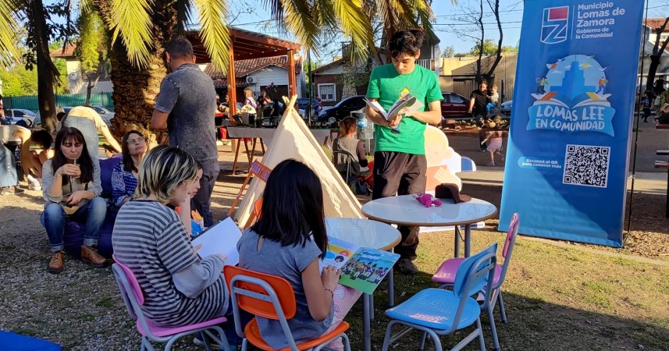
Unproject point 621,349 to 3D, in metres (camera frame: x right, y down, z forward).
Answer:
(1.72, 1.04, 2.98)

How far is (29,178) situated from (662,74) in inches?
1463

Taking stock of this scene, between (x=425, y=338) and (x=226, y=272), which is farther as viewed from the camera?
(x=425, y=338)

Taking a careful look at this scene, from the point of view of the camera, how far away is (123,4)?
538 centimetres

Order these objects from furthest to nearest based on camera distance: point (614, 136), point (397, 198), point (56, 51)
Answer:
point (56, 51)
point (614, 136)
point (397, 198)

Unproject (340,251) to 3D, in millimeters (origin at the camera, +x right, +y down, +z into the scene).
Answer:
(32, 383, 2521)

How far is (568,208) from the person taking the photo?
5020 millimetres

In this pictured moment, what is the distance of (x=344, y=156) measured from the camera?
7570mm

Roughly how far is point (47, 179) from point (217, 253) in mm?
2727

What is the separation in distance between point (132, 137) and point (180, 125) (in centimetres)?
55

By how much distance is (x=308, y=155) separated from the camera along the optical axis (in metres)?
5.20

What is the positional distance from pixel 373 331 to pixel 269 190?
5.42 feet

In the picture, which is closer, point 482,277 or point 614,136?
point 482,277

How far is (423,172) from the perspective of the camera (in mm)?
4219

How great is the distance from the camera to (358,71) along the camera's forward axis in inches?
1382

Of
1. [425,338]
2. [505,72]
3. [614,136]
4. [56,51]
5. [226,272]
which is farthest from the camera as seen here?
[56,51]

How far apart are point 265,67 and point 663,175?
1352 inches

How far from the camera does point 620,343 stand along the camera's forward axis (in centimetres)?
306

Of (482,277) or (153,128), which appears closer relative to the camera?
(482,277)

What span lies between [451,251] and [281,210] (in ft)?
10.8

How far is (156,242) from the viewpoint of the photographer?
225 cm

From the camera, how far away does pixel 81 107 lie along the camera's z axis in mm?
7133

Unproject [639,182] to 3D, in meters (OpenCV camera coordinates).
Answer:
(4.92, 0.12, 8.03)
